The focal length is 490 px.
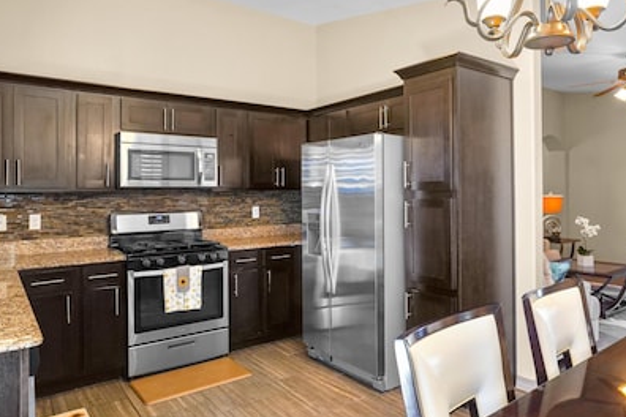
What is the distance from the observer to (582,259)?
5333 millimetres

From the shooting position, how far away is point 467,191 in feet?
10.2

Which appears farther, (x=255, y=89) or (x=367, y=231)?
(x=255, y=89)

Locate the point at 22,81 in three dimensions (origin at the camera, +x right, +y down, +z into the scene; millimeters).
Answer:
(-1998, -894, 3593)

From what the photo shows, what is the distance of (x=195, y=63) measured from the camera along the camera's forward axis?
4.54m

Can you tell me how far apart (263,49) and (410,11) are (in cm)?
154

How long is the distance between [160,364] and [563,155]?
7257 millimetres

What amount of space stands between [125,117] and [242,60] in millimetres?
1344

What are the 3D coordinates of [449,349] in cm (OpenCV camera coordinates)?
(42, 43, 148)

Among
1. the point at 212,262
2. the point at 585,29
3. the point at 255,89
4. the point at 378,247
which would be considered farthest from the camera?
the point at 255,89

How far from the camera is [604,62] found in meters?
5.48

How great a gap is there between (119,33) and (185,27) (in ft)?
1.86

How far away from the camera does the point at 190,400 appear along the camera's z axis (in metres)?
3.39

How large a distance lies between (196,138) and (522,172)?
104 inches

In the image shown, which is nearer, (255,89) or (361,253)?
(361,253)

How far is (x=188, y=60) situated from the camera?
4507mm

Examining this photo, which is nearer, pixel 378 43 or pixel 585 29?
pixel 585 29

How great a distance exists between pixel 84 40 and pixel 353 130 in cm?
228

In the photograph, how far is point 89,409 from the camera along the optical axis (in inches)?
131

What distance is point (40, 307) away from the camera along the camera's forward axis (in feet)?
11.3

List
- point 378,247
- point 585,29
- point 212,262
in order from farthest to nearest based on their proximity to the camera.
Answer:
point 212,262 → point 378,247 → point 585,29

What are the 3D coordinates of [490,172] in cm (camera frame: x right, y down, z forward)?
(123, -25, 328)

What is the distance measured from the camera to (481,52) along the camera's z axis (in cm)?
345
